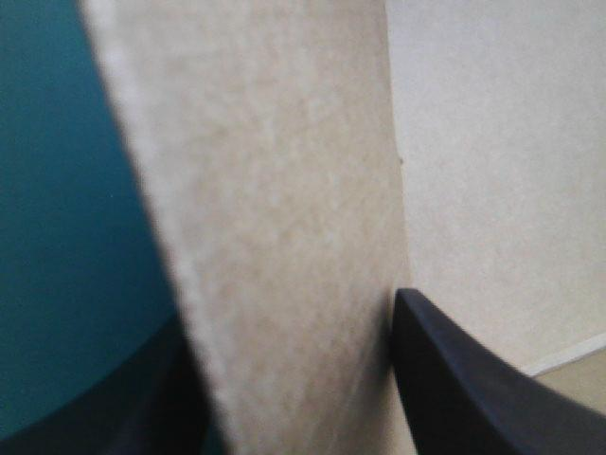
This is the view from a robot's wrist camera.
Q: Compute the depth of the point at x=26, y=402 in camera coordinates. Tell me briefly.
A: Looks like 247 mm.
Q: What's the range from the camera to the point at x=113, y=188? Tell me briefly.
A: 235 mm, roughly.
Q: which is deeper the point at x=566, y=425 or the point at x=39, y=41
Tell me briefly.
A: The point at x=39, y=41.
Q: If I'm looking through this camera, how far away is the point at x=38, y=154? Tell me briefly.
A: 232 mm.
